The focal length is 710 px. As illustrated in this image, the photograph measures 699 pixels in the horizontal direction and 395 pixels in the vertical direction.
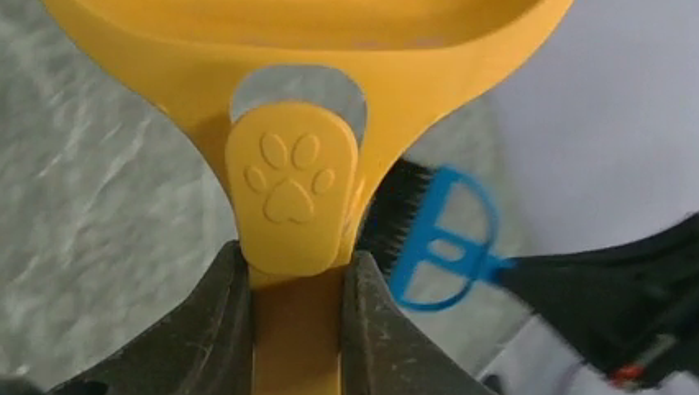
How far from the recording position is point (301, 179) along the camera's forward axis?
121mm

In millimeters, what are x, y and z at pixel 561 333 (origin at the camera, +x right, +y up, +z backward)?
(128, -82, -432)

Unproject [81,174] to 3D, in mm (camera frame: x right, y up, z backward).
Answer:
(-176, 15, -460)

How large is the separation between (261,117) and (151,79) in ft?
0.069

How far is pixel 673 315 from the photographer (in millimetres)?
396

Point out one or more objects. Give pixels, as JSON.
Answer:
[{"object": "scoop", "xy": [283, 15]}]

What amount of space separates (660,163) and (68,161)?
60.3cm

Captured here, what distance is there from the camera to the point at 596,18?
75.0 cm

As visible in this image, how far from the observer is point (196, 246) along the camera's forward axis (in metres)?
0.523

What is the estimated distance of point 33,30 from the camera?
442mm

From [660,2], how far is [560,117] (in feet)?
0.543

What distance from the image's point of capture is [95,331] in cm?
46.1

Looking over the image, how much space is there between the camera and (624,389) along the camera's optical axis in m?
0.417

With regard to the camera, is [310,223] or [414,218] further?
[414,218]

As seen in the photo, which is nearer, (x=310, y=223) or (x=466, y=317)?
(x=310, y=223)

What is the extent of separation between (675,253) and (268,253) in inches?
13.61

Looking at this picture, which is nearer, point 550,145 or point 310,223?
point 310,223

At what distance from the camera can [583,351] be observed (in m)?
0.430
